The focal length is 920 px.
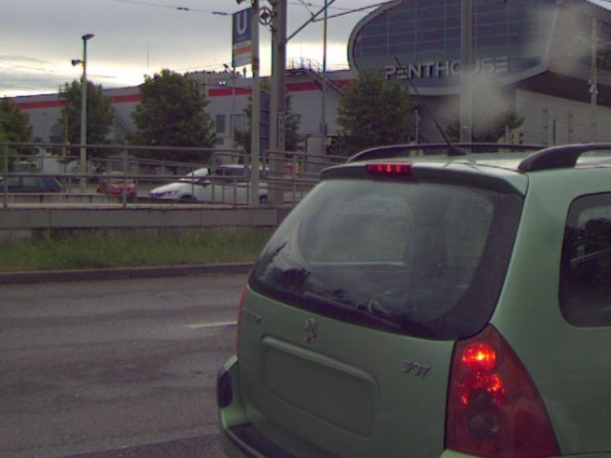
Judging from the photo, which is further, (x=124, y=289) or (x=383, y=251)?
(x=124, y=289)

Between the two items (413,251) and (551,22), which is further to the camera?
(551,22)

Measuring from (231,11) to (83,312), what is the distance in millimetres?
8423

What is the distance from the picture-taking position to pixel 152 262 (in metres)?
11.4

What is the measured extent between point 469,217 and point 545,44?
2991 inches

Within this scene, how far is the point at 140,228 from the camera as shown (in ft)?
45.6

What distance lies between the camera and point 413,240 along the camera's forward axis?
2477 mm

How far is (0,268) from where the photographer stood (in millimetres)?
10624

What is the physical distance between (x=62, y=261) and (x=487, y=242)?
865cm

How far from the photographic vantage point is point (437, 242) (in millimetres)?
2505

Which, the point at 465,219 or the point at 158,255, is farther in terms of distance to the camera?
the point at 158,255

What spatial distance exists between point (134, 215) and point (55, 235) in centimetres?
122

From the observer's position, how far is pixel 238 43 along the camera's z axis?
606 inches

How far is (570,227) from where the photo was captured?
3009 millimetres

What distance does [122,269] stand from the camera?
1141 centimetres

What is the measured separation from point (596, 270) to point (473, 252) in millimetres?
490

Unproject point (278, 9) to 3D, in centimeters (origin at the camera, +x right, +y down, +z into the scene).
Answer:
(-83, -672, 2878)

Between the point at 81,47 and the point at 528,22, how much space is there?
57.8 meters

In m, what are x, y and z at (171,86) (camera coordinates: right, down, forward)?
(-11.40, -11.77, 77.88)

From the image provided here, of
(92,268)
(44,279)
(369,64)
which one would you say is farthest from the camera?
(369,64)

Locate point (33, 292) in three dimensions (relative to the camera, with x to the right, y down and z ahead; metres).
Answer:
(-2.78, 0.62, 9.48)

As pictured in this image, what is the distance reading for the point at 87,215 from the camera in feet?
44.8

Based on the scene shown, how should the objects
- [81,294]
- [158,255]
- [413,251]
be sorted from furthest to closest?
[158,255] → [81,294] → [413,251]
